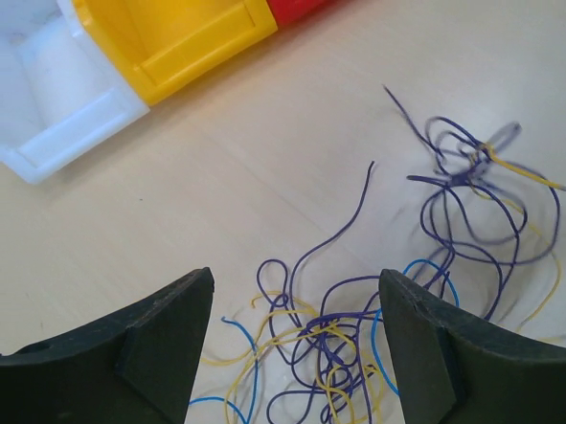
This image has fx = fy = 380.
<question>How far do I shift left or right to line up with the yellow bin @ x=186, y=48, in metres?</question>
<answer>left: 0.086 metres</answer>
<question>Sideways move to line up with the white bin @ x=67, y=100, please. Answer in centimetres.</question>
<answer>left: 22.3 centimetres</answer>
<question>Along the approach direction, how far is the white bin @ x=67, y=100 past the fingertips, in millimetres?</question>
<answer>240 millimetres</answer>
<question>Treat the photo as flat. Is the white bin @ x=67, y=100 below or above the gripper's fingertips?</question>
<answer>above</answer>
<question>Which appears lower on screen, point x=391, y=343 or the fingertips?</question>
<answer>point x=391, y=343</answer>
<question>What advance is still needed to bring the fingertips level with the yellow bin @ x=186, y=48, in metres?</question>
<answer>0.205 metres</answer>
